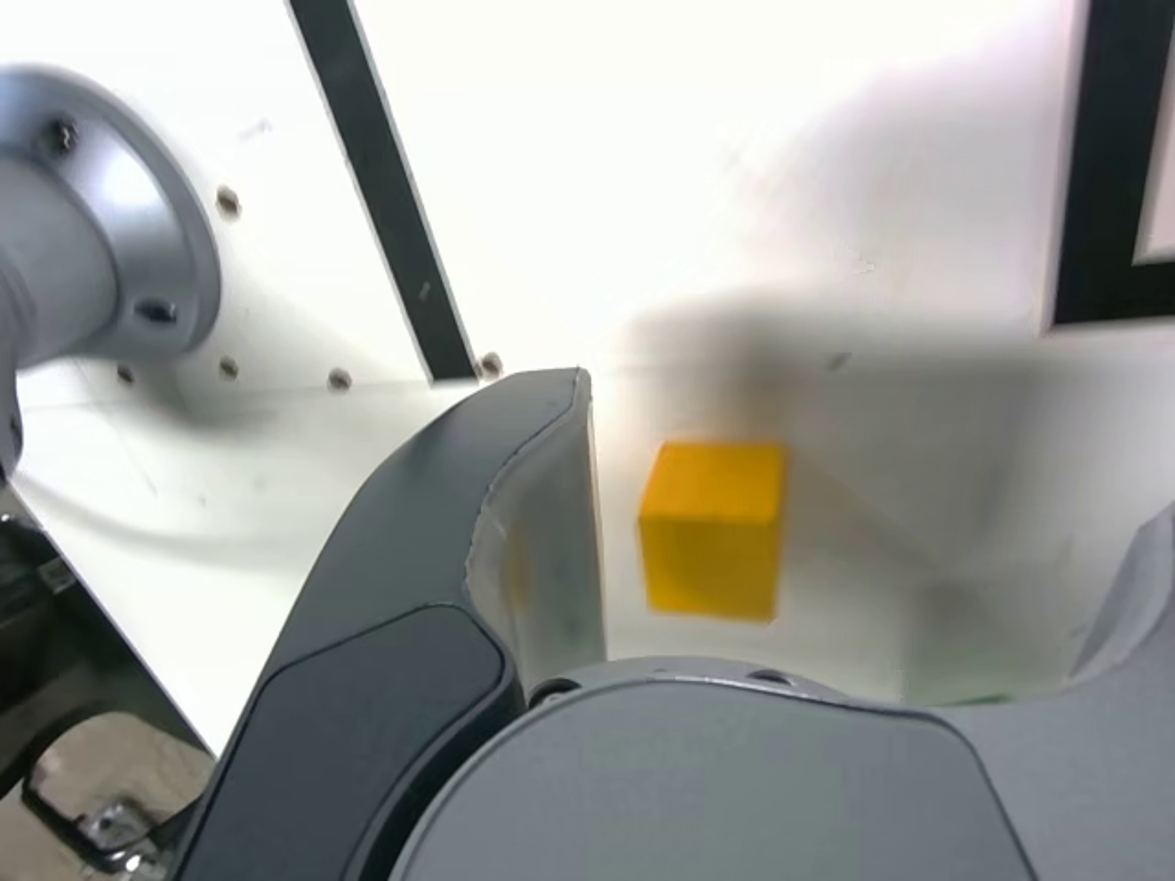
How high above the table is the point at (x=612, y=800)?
approx. 17.0 centimeters
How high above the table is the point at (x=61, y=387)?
approx. 0.0 centimeters
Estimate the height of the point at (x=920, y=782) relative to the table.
approx. 16.3 centimeters
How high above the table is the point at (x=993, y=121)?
approx. 0.0 centimeters
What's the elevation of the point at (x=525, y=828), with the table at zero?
approx. 17.3 centimeters
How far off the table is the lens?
approx. 19.9 centimeters
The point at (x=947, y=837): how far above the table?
approx. 16.7 centimeters
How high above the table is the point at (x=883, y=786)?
approx. 16.4 centimeters
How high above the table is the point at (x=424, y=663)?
approx. 15.9 centimeters
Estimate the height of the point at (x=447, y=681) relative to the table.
approx. 16.1 centimeters
